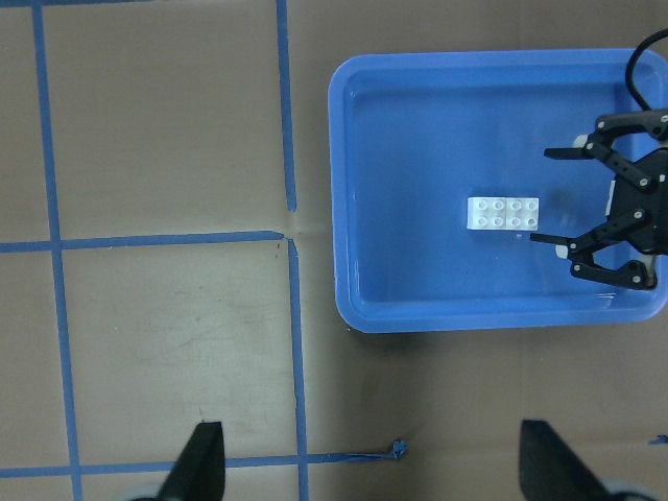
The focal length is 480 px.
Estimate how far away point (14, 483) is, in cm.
51.1
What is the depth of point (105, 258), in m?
0.495
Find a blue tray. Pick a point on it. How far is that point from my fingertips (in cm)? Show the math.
Where the fingertips would meet: at (374, 426), depth ≈ 16.0 cm
Blue tray: at (432, 130), depth ≈ 49.0 cm
Forward = object depth - fingertip depth = 49.0 - 16.0 = 33.0 cm
Right of the fingertips ≈ 8.5 cm
Down from the fingertips ≈ -18.0 cm
Straight-line distance = sqrt(forward^2 + right^2 + down^2) = sqrt(33.0^2 + 8.5^2 + (-18.0)^2) = 38.5 cm
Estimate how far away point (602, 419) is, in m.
0.518
